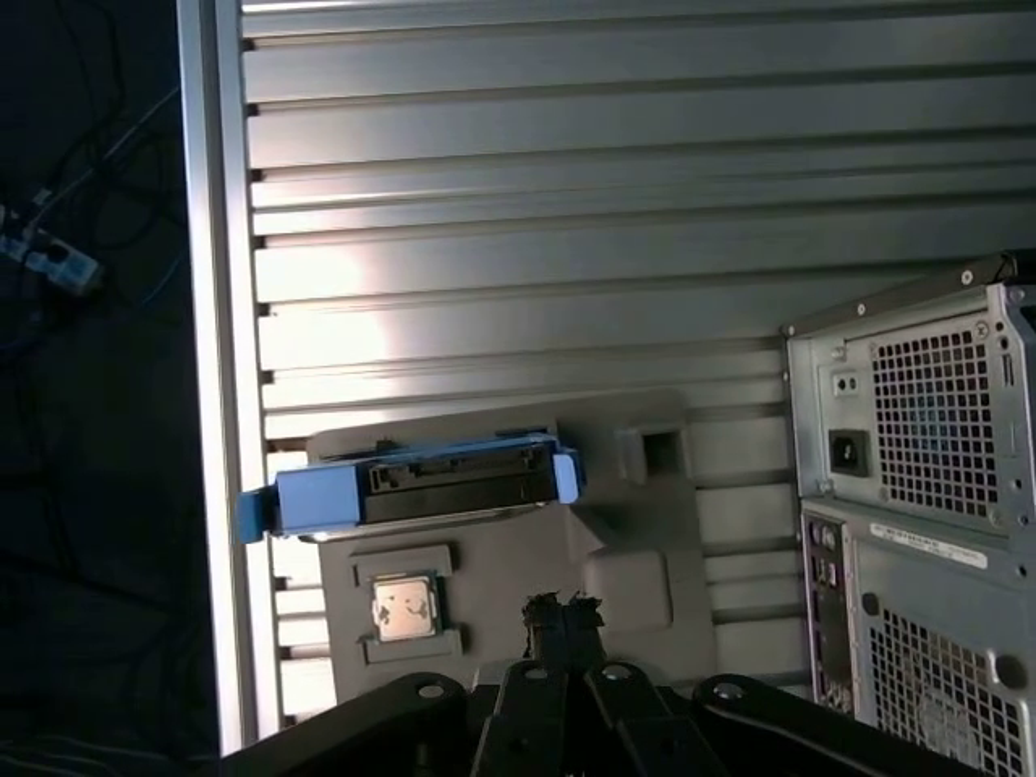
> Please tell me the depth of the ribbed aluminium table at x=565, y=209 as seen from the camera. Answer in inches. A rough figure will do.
15 in.
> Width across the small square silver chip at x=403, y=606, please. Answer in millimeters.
38 mm.
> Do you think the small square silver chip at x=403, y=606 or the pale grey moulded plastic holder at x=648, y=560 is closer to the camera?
The pale grey moulded plastic holder.
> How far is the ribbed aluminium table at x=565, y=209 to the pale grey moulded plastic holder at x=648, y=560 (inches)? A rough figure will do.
9 in.
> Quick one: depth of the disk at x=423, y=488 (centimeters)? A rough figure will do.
22 cm.
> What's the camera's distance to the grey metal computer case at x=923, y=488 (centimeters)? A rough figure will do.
28 cm.
